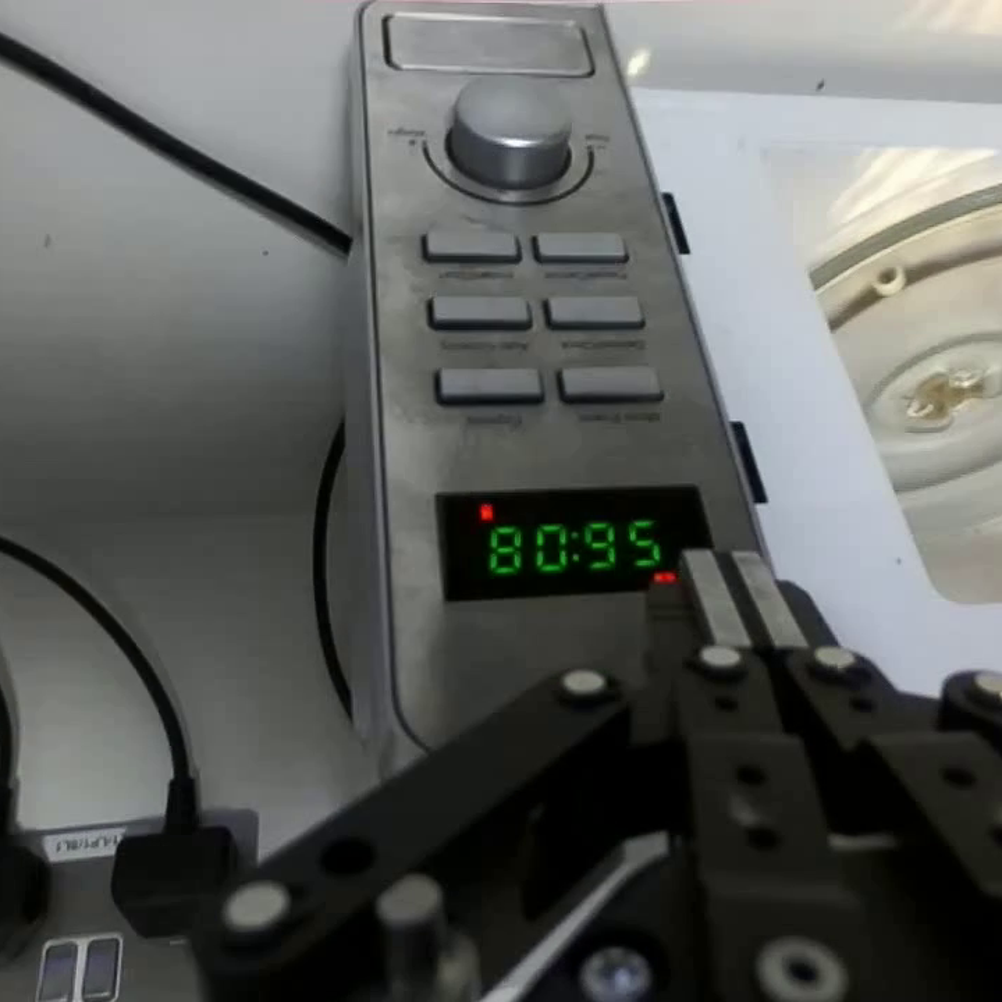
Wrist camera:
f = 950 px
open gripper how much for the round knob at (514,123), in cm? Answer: 3.0
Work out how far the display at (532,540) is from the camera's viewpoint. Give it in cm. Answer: 18.8
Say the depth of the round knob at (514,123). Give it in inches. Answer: 9.5
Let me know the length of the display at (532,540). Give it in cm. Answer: 5.4
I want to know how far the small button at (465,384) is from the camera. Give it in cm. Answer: 20.5
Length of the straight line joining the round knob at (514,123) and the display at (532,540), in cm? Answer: 11.7
